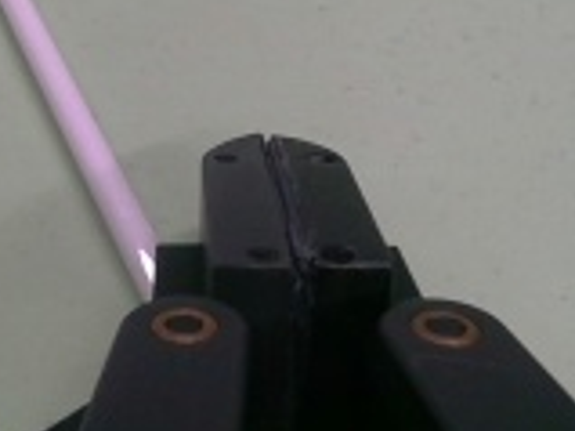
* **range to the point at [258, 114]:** 5 in
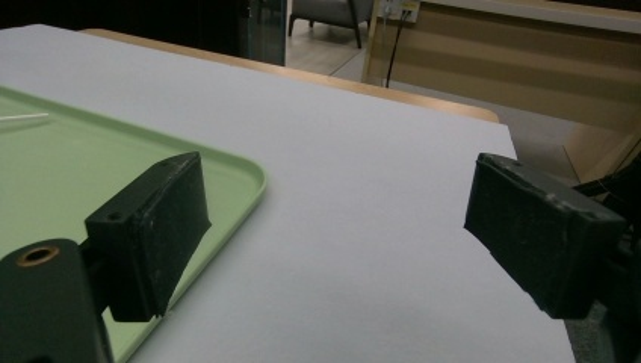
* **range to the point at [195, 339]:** 7 in
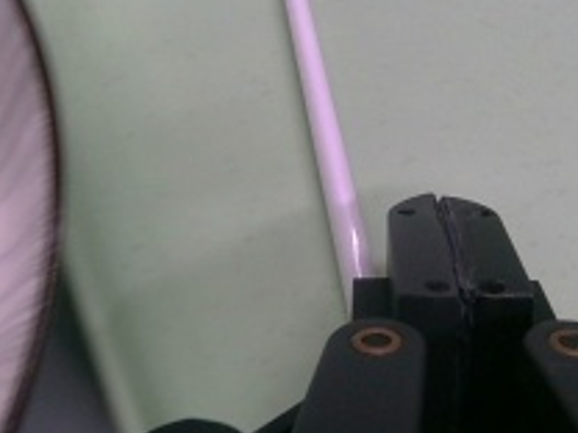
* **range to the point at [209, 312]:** 4 in
